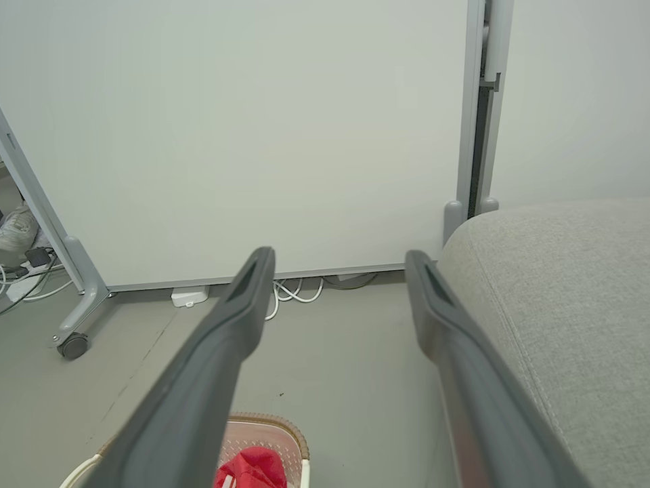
Relative to the camera, the spot at (x=393, y=371) sits at a depth of 650 mm.
Looking through the camera, the spot at (x=210, y=220) is about 788 mm away.
In camera coordinates, the spot at (x=459, y=324) has a depth of 74 mm.
The camera is separated from the spot at (x=94, y=175) by 745 mm.
The photo places the spot at (x=345, y=239) at a depth of 791 mm.
In this image, the depth of the spot at (x=470, y=268) is roughly 389 mm.
The spot at (x=604, y=423) sits 196 mm from the camera.
